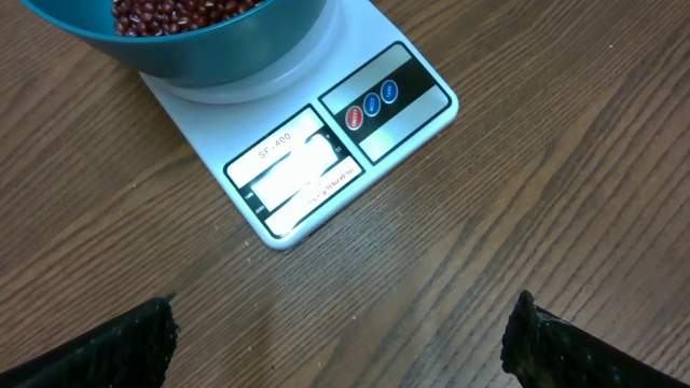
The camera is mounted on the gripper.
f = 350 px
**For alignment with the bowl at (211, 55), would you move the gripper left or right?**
left

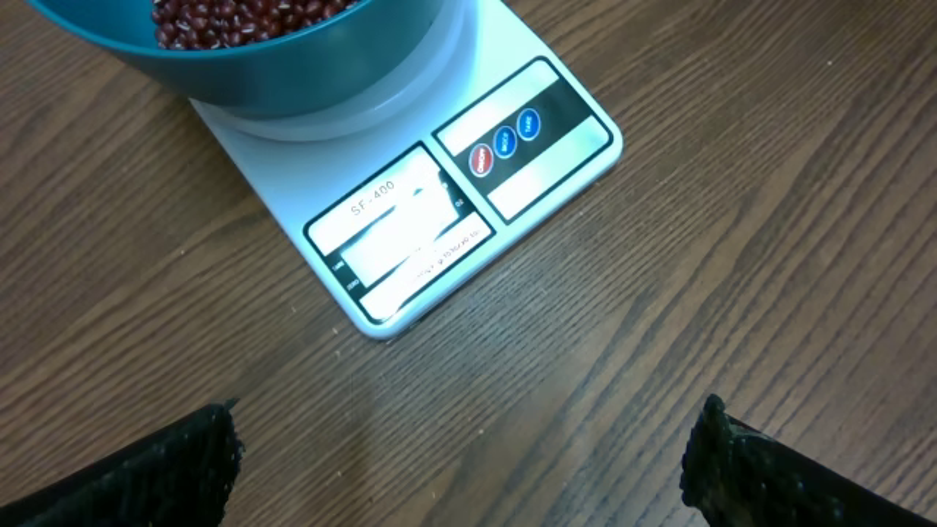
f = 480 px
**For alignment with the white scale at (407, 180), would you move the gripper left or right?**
left

